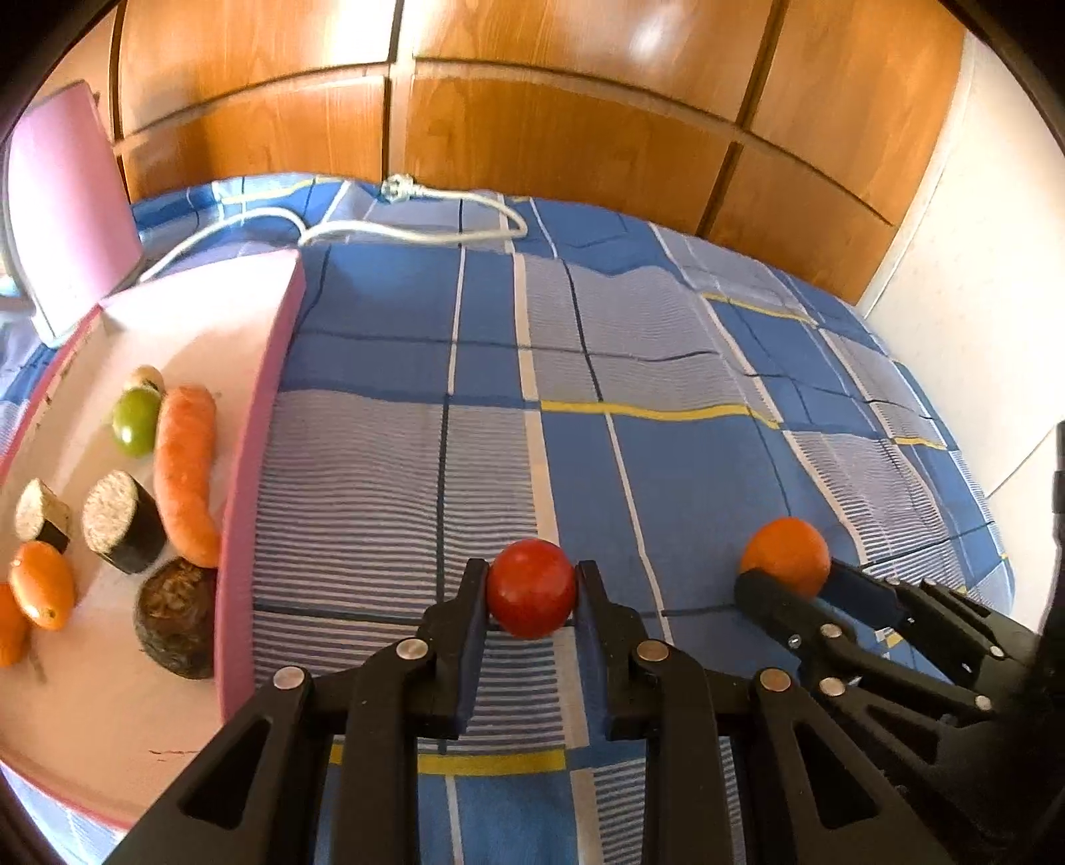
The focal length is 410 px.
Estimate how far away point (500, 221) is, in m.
0.329
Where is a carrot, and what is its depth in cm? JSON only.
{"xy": [183, 436], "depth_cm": 11.4}
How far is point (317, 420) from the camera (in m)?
0.170
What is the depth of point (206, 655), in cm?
8.4
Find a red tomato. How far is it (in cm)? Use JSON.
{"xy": [530, 577], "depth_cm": 10.7}
